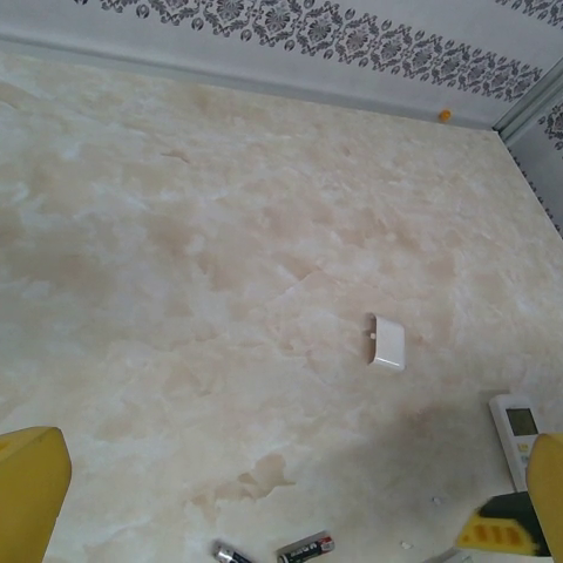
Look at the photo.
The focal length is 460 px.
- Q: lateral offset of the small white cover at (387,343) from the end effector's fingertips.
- right 88mm
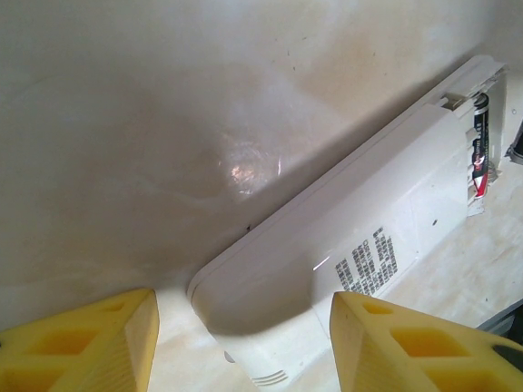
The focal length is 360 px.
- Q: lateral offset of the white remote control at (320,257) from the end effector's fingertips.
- right 20mm
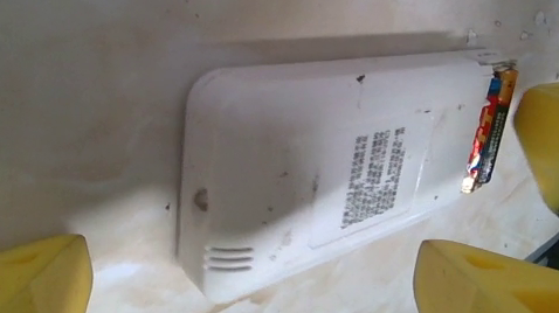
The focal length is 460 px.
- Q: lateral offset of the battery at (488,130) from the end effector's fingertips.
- right 77mm
